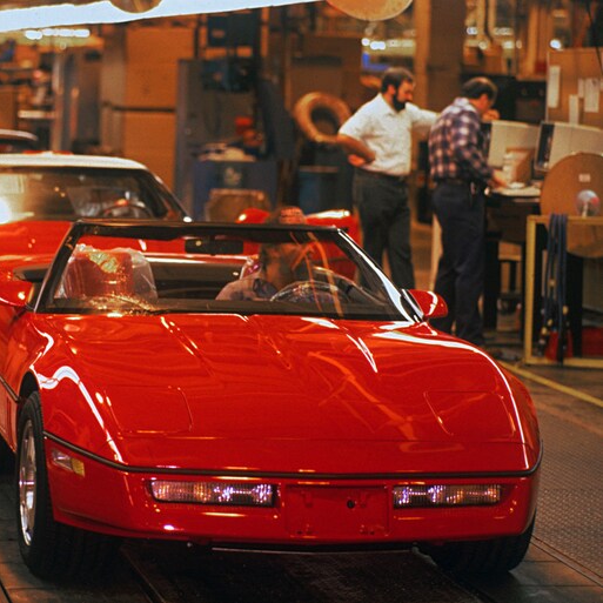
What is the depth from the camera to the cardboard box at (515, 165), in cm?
1524.2
